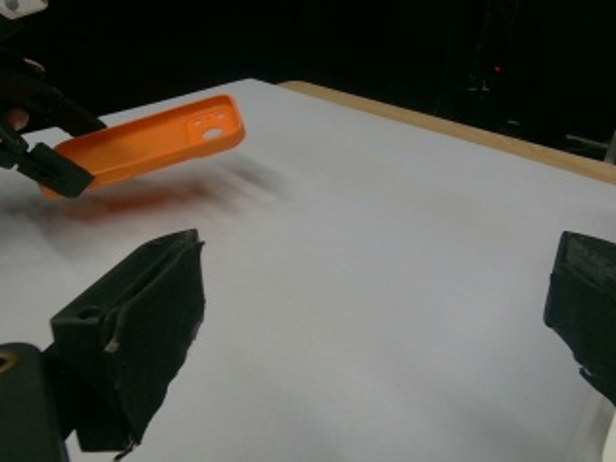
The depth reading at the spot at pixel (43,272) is 29.2 cm.
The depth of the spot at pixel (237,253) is 30.2 cm.
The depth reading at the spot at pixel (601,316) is 7.2 cm.
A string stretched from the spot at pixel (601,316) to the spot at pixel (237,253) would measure 25.1 cm.
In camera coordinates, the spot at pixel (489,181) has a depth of 37.5 cm.
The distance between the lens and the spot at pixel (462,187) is 36.8 cm.
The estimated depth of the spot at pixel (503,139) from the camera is 50.0 cm.
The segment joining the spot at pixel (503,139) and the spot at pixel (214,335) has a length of 42.8 cm.
